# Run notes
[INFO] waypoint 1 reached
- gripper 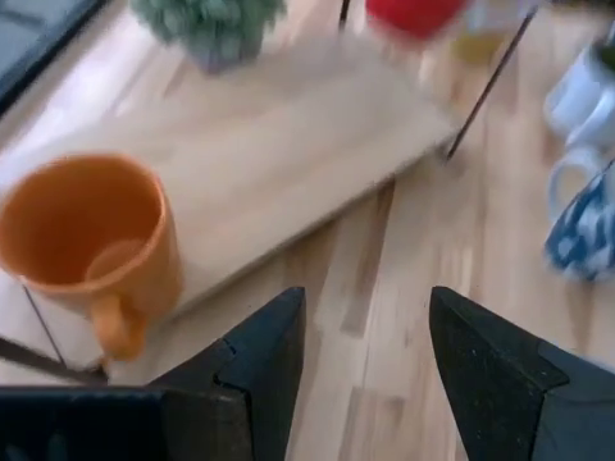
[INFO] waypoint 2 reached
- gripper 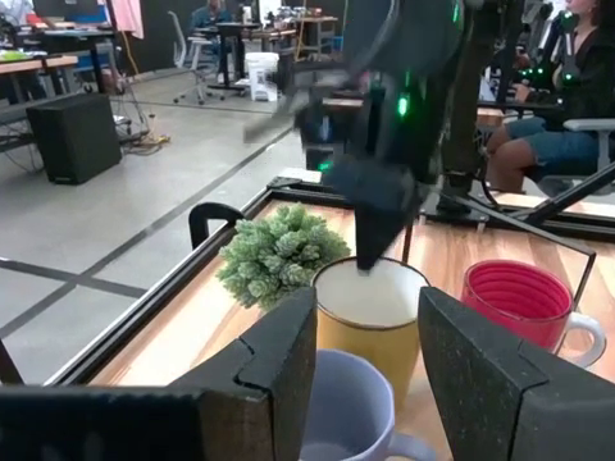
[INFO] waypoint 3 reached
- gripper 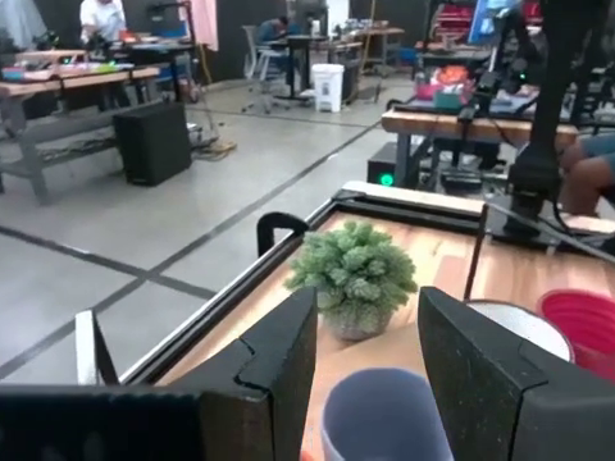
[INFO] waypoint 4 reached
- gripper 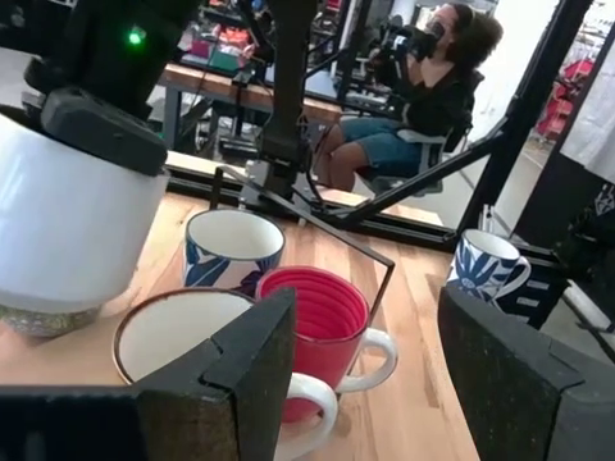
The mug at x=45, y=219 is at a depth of 0.211 m.
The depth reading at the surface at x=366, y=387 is 0.324 m.
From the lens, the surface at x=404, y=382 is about 0.461 m away.
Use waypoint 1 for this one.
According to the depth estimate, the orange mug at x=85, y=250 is 0.297 m from the camera.
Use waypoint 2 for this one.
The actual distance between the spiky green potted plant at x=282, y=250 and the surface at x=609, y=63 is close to 1.833 m.
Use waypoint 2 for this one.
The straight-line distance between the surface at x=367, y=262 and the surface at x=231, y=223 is 0.451 m.
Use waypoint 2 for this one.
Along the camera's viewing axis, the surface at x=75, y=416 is 0.035 m out.
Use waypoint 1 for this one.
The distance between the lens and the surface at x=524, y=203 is 0.431 m.
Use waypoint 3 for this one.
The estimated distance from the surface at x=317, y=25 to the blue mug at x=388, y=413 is 6.474 m.
